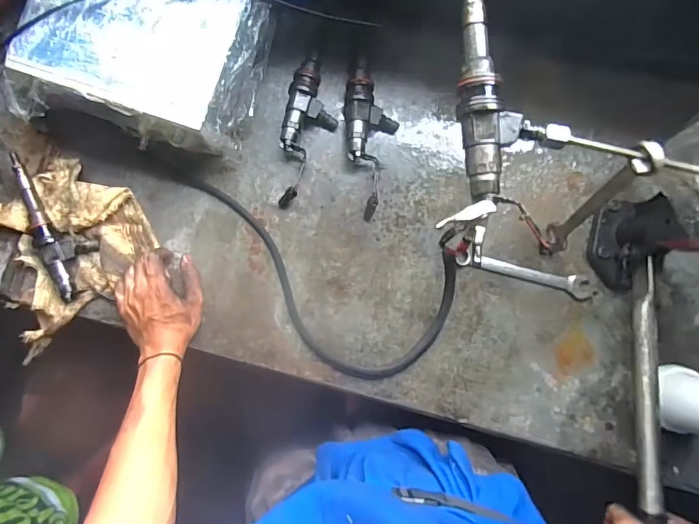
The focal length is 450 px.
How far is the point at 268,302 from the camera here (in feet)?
1.97

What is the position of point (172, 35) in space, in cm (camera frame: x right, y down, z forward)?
(-20.7, -26.5, 48.9)

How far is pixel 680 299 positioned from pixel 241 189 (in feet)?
1.94

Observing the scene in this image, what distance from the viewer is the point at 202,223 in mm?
597

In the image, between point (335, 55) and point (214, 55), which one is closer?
point (214, 55)

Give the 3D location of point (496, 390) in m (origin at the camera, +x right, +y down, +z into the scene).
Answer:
(0.183, 0.163, 0.632)

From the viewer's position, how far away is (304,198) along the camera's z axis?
0.61 m

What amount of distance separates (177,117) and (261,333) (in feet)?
0.96

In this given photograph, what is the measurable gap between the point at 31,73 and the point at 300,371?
0.49 metres

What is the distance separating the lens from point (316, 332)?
0.61 meters

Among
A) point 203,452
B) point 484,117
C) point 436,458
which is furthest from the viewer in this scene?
point 203,452

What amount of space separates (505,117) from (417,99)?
261mm

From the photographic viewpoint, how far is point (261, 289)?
60.1 centimetres

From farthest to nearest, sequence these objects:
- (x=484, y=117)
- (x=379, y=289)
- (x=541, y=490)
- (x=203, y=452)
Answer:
(x=541, y=490) > (x=203, y=452) > (x=379, y=289) > (x=484, y=117)

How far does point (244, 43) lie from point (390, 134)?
230 millimetres

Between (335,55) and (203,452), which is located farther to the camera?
(203,452)

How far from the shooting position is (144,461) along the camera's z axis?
1.425ft

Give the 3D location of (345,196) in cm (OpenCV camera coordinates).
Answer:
(-0.8, -9.1, 61.7)

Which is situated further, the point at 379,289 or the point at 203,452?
the point at 203,452

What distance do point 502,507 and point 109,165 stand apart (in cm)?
61.5

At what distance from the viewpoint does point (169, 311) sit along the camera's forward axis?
54.4 cm

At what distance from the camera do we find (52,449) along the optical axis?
1580mm

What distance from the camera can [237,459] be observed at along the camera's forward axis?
2.687 ft
